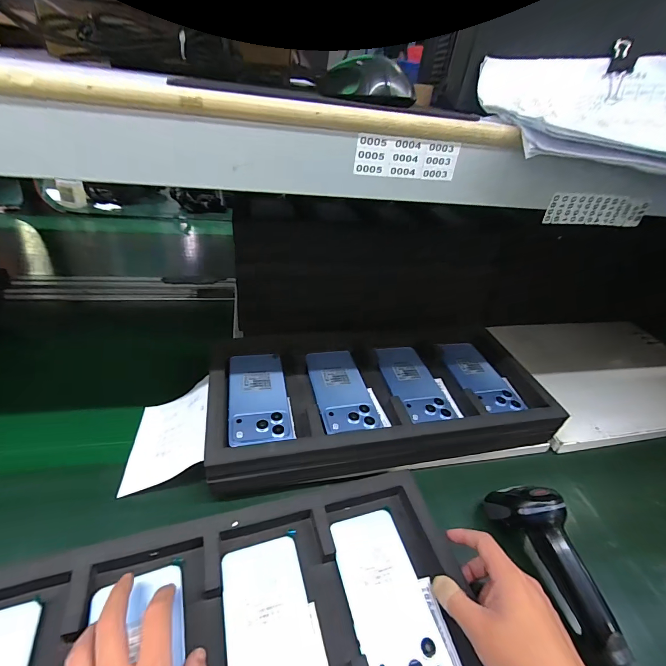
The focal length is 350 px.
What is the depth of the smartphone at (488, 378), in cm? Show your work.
Opposite edges: (443, 344), (512, 412)
Physical span parallel to the image plane ≈ 14.8 cm
Span in pixels = sqrt((512 - 443)^2 + (412 - 344)^2) = 97 px
Depth = focal length * physical span / span in pixels = 350 * 14.8 / 97 = 53.4 cm
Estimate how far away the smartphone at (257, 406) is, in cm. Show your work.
Opposite edges: (261, 354), (261, 443)
Physical span parallel to the image plane ≈ 12.0 cm
Span in pixels = 443 - 354 = 89 px
Depth = focal length * physical span / span in pixels = 350 * 12.0 / 89 = 47.2 cm
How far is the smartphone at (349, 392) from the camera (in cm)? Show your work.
Opposite edges: (330, 352), (355, 431)
Physical span parallel to the image plane ≈ 11.5 cm
Span in pixels = sqrt((355 - 330)^2 + (431 - 352)^2) = 83 px
Depth = focal length * physical span / span in pixels = 350 * 11.5 / 83 = 48.5 cm
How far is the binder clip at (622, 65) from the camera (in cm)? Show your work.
Opposite edges: (627, 36), (613, 102)
Physical span parallel to the image plane ≈ 7.2 cm
Span in pixels = sqrt((627 - 613)^2 + (102 - 36)^2) = 67 px
Depth = focal length * physical span / span in pixels = 350 * 7.2 / 67 = 37.6 cm
